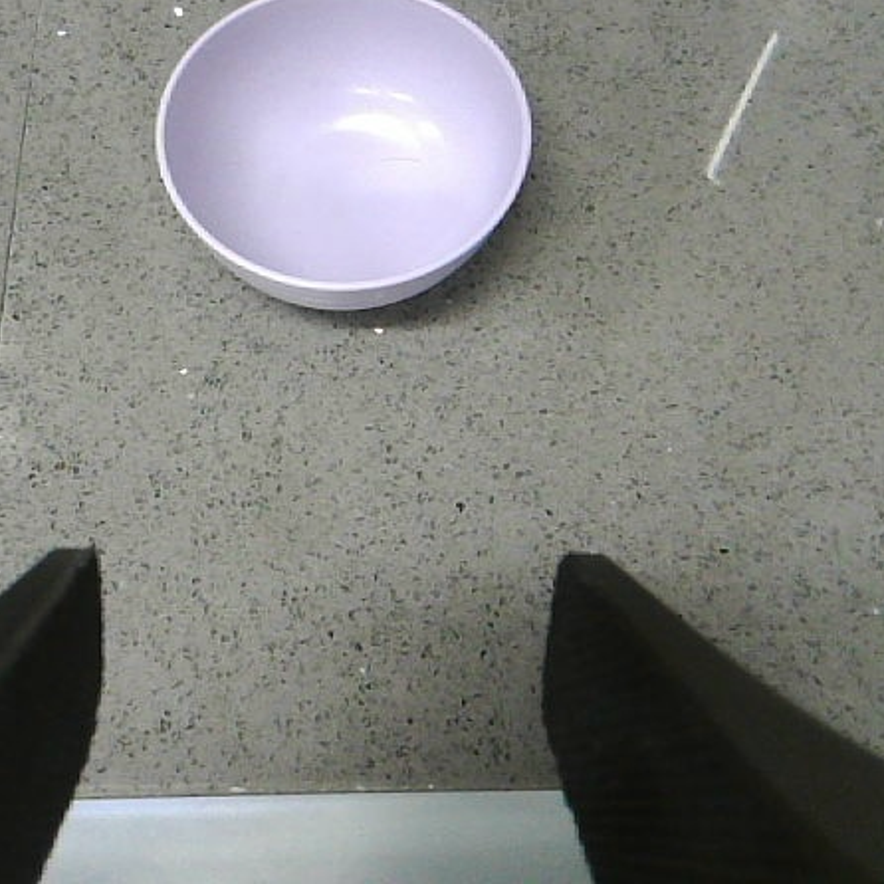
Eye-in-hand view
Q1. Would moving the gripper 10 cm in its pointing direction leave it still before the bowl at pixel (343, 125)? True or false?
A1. true

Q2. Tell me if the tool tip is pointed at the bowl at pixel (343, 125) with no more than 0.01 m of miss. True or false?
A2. false

